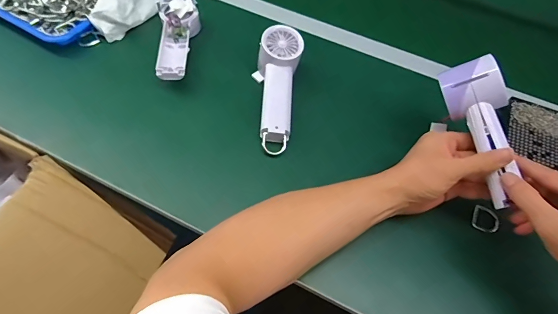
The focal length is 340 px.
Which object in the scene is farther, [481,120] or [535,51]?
[535,51]

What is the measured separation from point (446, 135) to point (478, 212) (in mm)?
123

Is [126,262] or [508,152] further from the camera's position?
[126,262]

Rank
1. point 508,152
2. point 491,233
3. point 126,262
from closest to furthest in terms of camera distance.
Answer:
point 508,152 < point 491,233 < point 126,262

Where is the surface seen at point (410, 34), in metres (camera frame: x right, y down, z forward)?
(0.325, -0.303, 0.847)

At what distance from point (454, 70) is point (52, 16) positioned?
2.073ft

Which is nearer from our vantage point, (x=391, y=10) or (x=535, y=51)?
(x=535, y=51)

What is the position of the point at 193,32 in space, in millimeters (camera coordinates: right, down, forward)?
(-140, -204, 561)

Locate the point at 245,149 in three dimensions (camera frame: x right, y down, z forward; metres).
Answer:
(-0.058, -0.012, 0.587)

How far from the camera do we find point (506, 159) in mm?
358

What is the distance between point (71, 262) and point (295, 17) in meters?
0.53

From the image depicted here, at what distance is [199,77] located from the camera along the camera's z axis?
554 mm

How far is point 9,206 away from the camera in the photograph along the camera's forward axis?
428mm

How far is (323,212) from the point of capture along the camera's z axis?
1.229ft

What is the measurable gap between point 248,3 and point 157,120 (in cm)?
28.9

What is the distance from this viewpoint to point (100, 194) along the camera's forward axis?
1.636 ft

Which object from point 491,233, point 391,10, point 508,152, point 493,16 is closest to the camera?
point 508,152

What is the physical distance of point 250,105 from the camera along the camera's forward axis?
0.56m

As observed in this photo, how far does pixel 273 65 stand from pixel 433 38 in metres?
0.51

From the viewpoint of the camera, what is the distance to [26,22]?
56.5 cm

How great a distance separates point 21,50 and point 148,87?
0.23m

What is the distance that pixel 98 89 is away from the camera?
0.54m

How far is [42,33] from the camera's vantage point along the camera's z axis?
1.845ft
